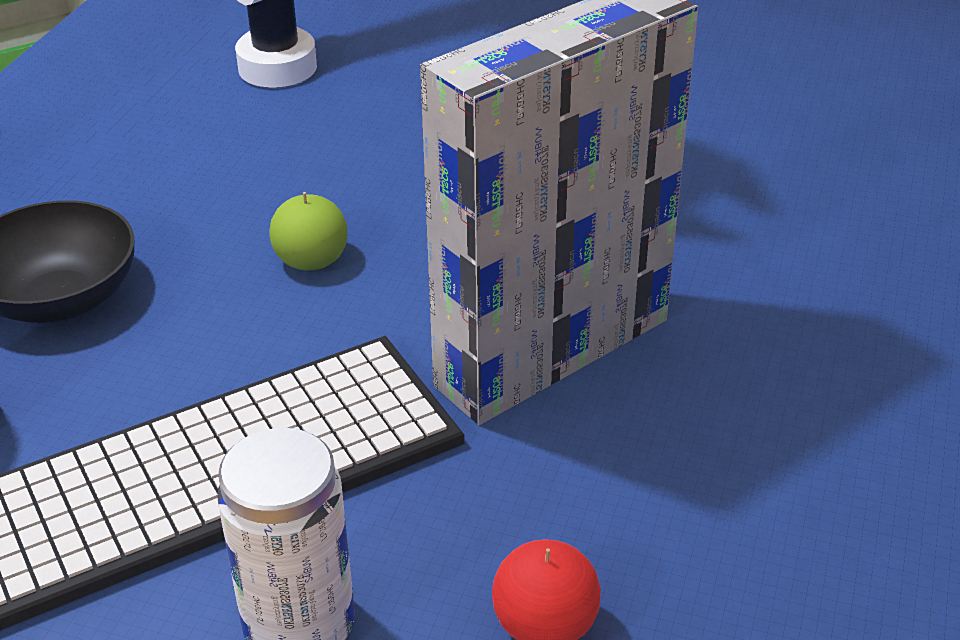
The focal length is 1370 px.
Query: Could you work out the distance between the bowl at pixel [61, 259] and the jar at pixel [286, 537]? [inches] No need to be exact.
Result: 20 inches
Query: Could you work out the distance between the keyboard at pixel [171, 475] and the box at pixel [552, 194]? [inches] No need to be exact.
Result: 13 inches
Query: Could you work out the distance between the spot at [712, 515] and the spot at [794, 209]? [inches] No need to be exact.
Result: 15 inches
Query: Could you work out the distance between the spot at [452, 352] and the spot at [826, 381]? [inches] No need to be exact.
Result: 12 inches
